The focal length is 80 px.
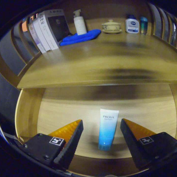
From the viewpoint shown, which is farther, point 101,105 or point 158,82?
point 101,105

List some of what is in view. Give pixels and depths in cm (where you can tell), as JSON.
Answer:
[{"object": "drawer", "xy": [29, 115]}, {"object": "blue cloth", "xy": [80, 37], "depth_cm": 21.7}, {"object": "countertop", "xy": [110, 66], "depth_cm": 11.5}, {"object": "white pump bottle", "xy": [80, 22]}, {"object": "small blue bottle", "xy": [143, 25]}, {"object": "small pale lidded cup", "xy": [111, 25]}]

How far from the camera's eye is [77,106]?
0.221 m

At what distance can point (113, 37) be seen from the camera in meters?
0.199

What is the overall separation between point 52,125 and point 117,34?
439mm

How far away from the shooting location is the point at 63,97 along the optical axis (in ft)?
0.833

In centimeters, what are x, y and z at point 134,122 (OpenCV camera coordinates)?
(10.8, 9.6, 15.1)

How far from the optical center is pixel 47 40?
21.1 cm

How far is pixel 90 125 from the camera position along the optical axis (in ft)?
0.591

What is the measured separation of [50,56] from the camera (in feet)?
0.686

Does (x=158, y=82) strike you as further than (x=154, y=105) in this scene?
No

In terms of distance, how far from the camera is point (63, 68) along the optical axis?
143mm

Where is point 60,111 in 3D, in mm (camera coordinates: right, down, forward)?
(-90, 79, 229)

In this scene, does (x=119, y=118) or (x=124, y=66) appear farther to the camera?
(x=119, y=118)

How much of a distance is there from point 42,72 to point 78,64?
98mm

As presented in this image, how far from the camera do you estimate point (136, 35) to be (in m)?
0.200

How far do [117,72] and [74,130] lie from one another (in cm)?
11.7

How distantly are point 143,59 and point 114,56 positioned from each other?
56 millimetres
